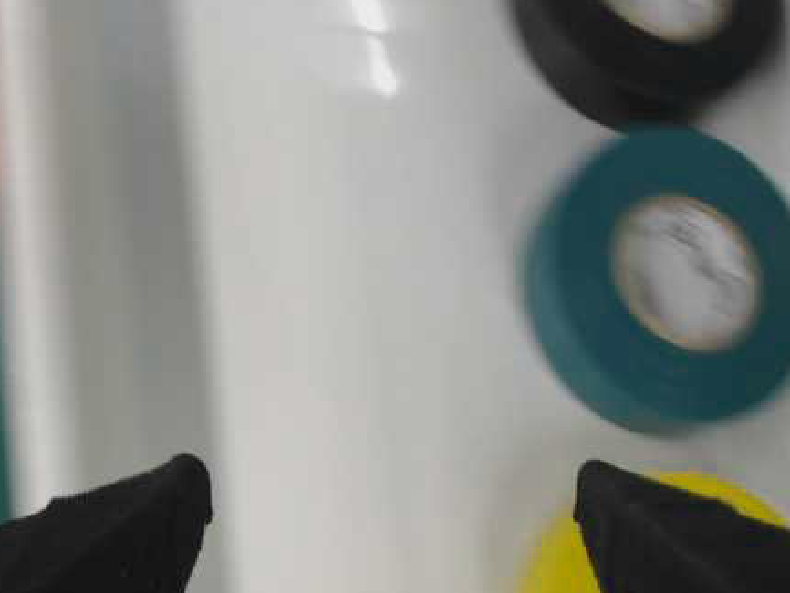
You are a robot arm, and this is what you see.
Question: open gripper how much for the glossy blue tape roll?
Answer: 0.070m

